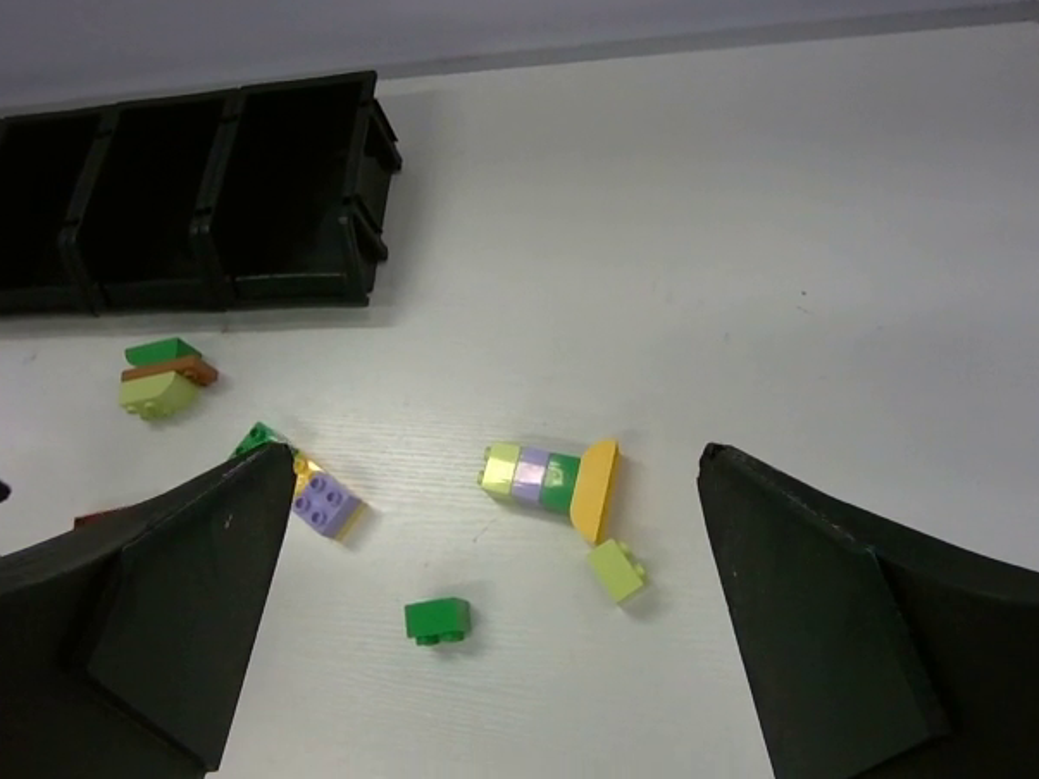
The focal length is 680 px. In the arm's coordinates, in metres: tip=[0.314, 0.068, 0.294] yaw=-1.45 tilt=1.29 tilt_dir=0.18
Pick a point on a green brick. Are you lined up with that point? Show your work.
Green brick: at (557, 490)
Going straight down, the gripper lands at: (602, 594)
Offset right in the image ≈ -0.020 m
Offset up in the image ≈ 0.057 m
Image right, in the arm's axes = (cos(yaw), sin(yaw)) = (cos(-1.45), sin(-1.45)) = (0.121, -0.993)
Image up, in the arm's axes = (-sin(yaw), cos(yaw)) = (0.993, 0.121)
Move = offset right × image right + offset up × image up = -0.020 × (0.121, -0.993) + 0.057 × (0.993, 0.121) = (0.054, 0.027) m
Target = tip + move = (0.314, 0.068) + (0.054, 0.027) = (0.368, 0.095) m
Length of the move = √(0.054² + 0.027²) = 0.060 m
Lined up (within 0.02 m)? 0.060 ≥ 0.02, so no
